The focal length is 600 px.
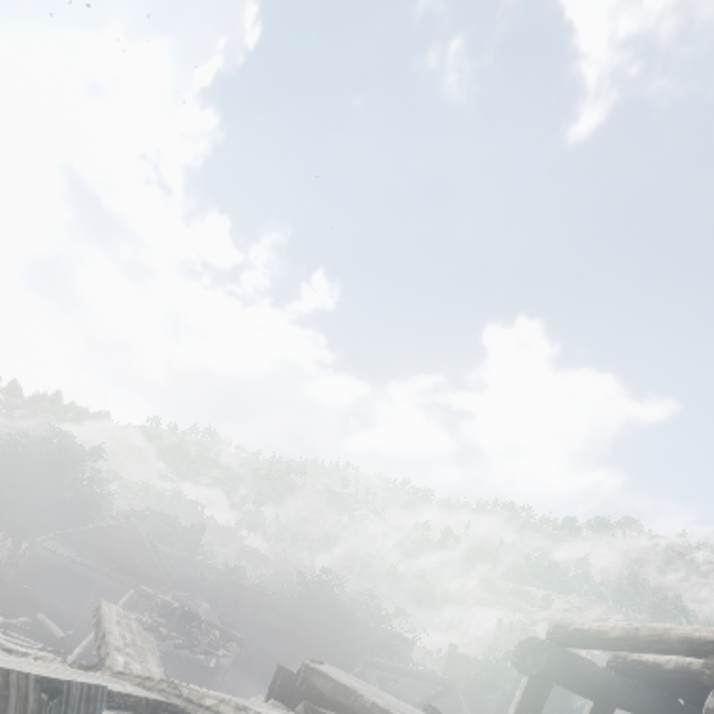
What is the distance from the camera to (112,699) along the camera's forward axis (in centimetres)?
220

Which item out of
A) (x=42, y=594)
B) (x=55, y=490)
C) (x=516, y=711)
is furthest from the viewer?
(x=55, y=490)

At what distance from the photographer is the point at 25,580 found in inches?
1400

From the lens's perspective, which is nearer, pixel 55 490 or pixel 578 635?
pixel 578 635

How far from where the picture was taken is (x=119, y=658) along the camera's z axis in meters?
3.76

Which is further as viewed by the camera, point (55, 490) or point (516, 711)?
point (55, 490)

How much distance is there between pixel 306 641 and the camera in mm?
40015

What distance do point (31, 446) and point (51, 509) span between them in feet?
19.2

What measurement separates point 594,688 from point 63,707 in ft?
36.1

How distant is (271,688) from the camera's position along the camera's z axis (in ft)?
14.3

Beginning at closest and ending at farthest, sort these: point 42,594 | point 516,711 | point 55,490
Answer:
point 516,711 < point 42,594 < point 55,490

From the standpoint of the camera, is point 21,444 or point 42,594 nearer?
point 42,594

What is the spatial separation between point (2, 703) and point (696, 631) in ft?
30.8

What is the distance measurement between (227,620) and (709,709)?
143 feet

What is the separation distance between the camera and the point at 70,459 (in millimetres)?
45902

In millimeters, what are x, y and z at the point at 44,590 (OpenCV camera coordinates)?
(-19807, 14934, 35625)

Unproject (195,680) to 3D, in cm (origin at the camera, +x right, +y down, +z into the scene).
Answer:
(-754, 1515, 2617)

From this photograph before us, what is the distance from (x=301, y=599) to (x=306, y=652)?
138 inches

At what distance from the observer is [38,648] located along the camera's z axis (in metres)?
20.2

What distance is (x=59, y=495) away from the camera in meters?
48.4

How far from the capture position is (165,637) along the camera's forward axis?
828 inches

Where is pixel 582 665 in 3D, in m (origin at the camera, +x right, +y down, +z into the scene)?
(3.55, 5.00, 9.43)

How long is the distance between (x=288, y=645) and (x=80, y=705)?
43.9 metres
